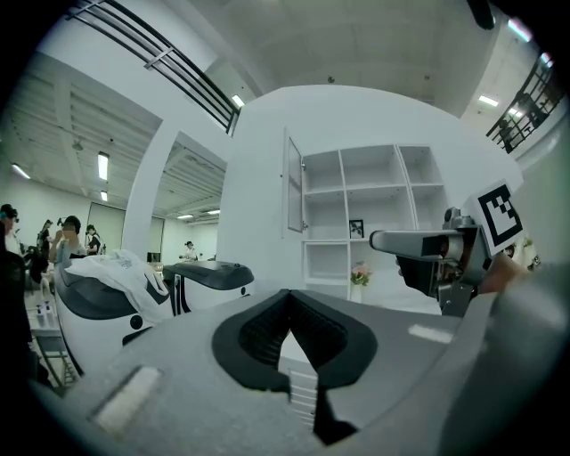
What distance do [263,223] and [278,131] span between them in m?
1.11

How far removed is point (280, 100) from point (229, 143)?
0.98 m

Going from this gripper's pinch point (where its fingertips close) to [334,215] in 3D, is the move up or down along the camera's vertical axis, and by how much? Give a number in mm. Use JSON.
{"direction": "up", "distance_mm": 134}

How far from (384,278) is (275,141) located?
1.68 meters

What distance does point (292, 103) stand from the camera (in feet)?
4.65

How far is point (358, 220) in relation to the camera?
93.8cm

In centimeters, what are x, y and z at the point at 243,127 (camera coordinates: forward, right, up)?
(171.1, -64.1, 146.9)

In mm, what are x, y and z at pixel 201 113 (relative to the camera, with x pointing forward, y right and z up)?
(1179, -1020, 1352)

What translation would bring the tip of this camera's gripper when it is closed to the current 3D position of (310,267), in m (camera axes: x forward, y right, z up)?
(0.823, 0.165, -0.251)

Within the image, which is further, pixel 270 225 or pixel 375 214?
pixel 270 225

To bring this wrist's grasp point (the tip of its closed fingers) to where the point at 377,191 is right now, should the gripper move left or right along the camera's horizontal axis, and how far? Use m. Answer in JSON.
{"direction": "right", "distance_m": 0.579}

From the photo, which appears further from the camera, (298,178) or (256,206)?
(256,206)

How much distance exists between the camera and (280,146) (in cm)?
134.3

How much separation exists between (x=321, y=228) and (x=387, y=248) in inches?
36.48

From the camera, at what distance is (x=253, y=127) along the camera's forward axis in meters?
1.61

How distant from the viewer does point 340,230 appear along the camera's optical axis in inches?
38.55

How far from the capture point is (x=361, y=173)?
3.214 feet

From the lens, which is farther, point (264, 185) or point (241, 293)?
point (264, 185)

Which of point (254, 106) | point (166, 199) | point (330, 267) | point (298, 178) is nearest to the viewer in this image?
point (298, 178)

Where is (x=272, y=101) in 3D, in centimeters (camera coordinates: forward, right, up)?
(159.0, -21.3, 185.4)

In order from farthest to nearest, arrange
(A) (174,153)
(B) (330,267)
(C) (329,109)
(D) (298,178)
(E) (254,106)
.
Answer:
(E) (254,106) > (A) (174,153) > (C) (329,109) > (B) (330,267) > (D) (298,178)

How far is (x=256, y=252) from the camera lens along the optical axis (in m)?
1.24

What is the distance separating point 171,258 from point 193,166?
4.94 m

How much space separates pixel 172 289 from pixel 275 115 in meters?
2.14

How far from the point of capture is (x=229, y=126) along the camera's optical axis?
6.064ft

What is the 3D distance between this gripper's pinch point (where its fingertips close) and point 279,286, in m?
1.09

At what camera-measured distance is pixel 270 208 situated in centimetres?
125.8
